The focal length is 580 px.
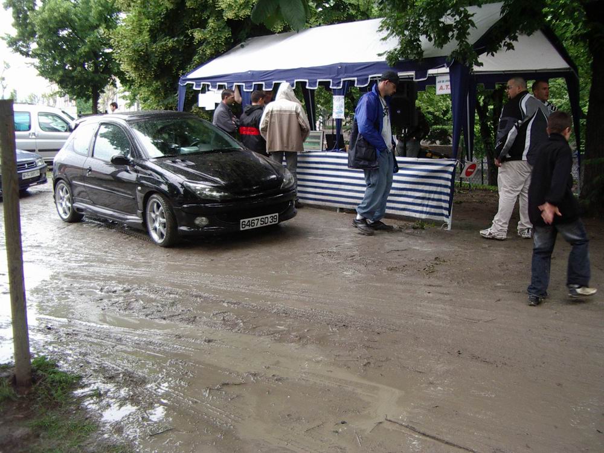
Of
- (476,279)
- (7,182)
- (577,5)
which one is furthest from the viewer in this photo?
(577,5)

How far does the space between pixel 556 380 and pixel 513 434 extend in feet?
2.75

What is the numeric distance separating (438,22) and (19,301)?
6.83 metres

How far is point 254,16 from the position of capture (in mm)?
3182

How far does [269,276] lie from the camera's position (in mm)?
6332

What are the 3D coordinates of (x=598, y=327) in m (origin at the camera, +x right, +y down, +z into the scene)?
(2.38, 0.81, 4.68)

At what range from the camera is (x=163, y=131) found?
8.38 metres

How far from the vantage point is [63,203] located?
9.68 meters

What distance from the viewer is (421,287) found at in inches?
230

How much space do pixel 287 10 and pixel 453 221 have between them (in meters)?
6.79

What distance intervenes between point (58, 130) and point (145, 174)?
11677 millimetres

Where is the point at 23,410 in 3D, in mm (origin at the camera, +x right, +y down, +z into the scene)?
(-1710, 1129, 3568)

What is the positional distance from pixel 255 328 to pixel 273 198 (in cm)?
319

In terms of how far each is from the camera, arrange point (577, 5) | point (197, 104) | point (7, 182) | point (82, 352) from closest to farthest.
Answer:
point (7, 182) < point (82, 352) < point (577, 5) < point (197, 104)

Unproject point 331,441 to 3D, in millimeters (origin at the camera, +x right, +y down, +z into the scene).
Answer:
(163, 1171, 3162)

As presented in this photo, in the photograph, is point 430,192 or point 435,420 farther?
point 430,192

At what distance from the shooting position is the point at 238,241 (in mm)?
7930

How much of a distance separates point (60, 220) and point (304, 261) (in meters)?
5.10

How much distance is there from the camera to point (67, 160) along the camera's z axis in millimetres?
9297

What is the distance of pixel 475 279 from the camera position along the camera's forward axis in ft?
19.9

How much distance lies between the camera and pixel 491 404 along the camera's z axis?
352cm

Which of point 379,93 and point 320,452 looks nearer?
point 320,452

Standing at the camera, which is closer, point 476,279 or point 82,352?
point 82,352
